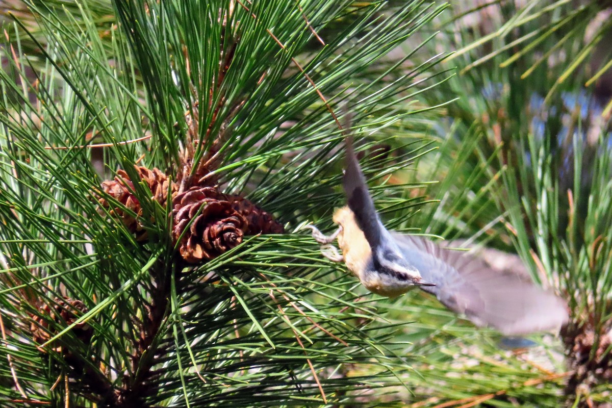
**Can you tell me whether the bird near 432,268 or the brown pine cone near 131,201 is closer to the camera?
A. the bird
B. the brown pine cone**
B.

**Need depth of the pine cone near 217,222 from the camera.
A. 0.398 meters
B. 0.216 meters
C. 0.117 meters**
A.

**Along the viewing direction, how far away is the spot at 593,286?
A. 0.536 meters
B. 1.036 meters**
A.

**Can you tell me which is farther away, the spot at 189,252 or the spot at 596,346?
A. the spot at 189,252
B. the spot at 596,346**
B.

